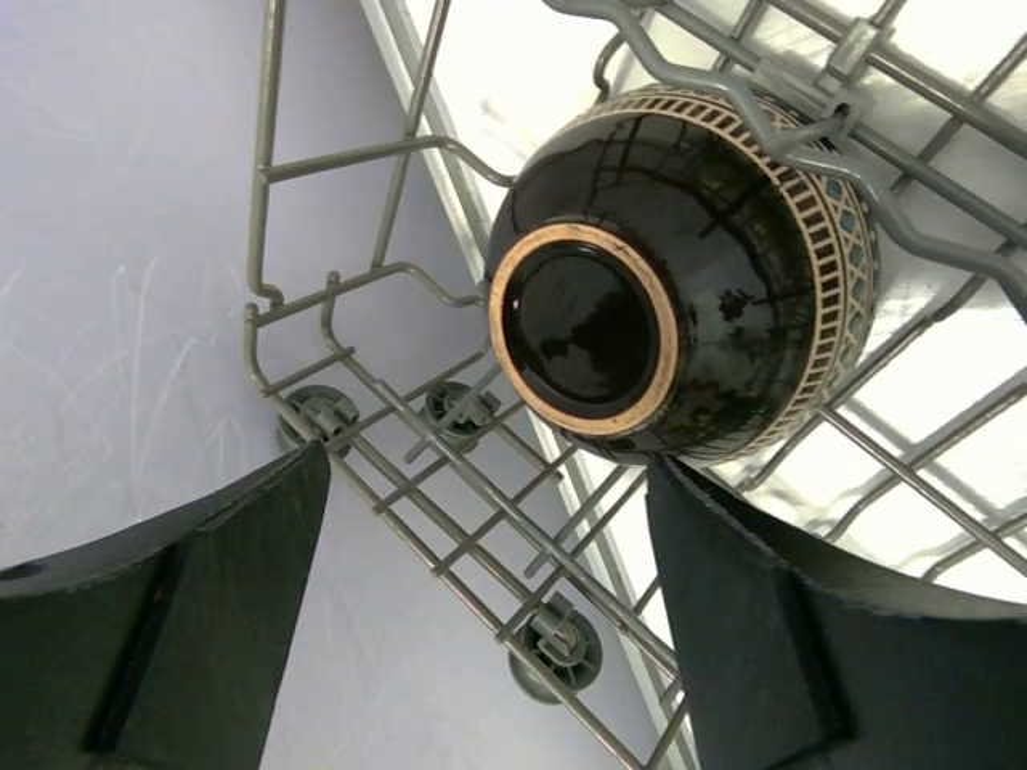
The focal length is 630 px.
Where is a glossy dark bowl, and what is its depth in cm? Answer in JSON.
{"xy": [682, 281], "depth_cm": 13.3}
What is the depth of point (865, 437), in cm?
19.5
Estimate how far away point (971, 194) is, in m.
0.15
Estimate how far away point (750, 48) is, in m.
0.17
